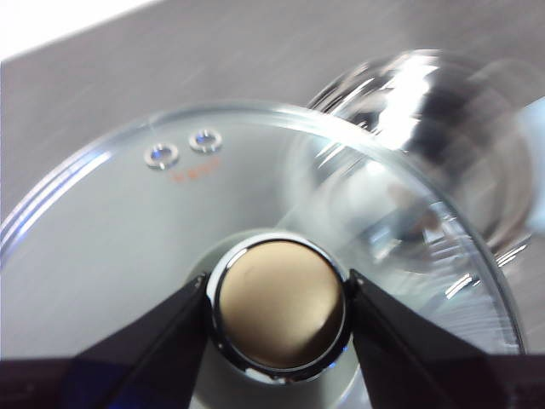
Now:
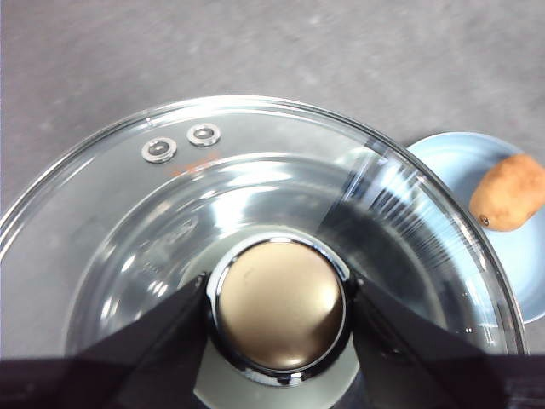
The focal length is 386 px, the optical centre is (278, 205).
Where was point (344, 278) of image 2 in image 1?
moved
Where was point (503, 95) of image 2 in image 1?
out of view
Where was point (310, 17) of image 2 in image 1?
out of view
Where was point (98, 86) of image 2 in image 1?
[320, 30]
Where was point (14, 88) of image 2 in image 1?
[268, 27]
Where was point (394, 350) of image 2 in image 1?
on the gripper
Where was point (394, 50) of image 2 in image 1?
out of view
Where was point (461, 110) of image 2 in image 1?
out of view
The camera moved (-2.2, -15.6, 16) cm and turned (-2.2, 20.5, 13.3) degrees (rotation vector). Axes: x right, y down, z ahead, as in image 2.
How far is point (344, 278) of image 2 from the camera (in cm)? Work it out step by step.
In image 1: it moved, so can't triangulate
Estimated depth: about 11.7 cm
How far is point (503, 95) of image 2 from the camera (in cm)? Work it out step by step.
In image 1: out of view, so can't triangulate
Estimated depth: about 46.6 cm
